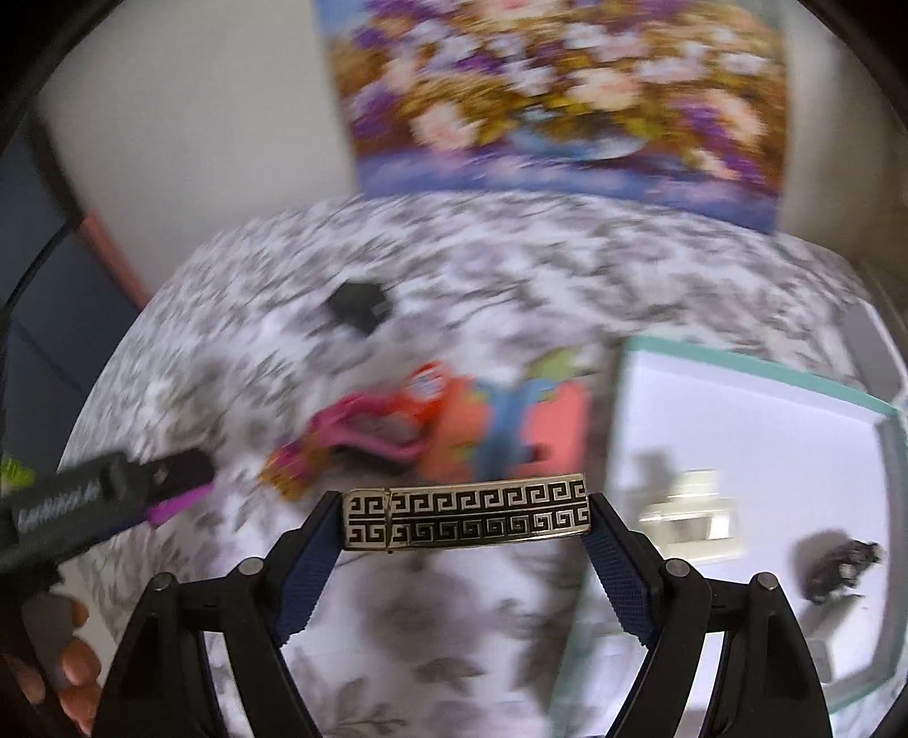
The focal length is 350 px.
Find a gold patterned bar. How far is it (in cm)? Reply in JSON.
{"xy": [509, 511], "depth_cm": 10.5}
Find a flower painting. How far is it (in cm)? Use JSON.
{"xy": [594, 121], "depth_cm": 28.3}
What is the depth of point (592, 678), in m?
0.126
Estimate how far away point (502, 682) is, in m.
0.136
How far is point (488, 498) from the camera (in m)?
0.106
